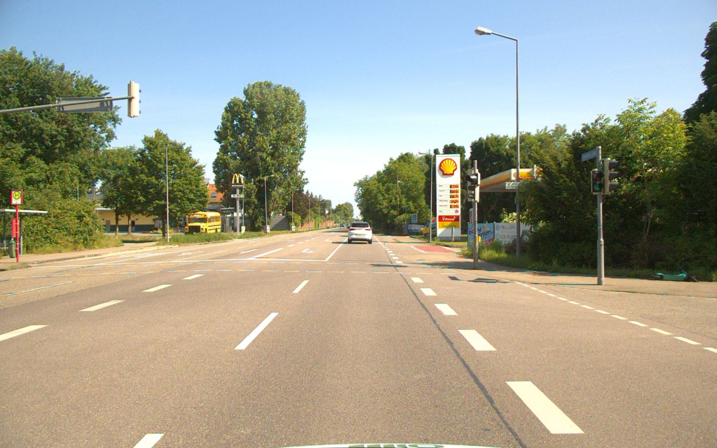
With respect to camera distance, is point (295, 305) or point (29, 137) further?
point (29, 137)

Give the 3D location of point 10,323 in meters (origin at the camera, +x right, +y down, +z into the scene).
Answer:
(-5.40, 1.50, 9.19)

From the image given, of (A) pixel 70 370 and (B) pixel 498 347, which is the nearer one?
(A) pixel 70 370

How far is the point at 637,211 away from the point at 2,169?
3581cm

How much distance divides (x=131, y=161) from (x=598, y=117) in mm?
53264

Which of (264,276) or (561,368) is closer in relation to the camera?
(561,368)

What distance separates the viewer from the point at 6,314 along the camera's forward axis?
1034cm

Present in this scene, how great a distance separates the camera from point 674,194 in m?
19.0

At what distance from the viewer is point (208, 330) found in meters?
8.59

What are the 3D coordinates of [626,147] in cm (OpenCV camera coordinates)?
(867, -231, 1996)

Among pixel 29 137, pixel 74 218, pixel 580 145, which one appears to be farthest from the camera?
pixel 29 137

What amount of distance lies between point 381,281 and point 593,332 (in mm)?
8202

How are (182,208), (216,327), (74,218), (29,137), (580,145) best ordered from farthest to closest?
(182,208) > (29,137) > (74,218) > (580,145) > (216,327)

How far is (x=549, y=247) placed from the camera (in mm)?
22401

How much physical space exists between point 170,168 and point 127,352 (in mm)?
50664

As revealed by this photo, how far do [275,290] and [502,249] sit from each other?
16293 millimetres

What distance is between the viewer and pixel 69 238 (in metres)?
38.8

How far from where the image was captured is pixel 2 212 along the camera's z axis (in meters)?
31.4

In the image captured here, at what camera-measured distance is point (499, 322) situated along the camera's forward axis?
9.49 meters

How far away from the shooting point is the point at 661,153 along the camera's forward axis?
20829mm

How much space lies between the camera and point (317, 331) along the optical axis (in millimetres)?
8520

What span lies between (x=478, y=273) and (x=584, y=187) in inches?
198

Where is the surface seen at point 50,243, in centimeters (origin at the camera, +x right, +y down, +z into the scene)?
(-1911, 138, 3677)
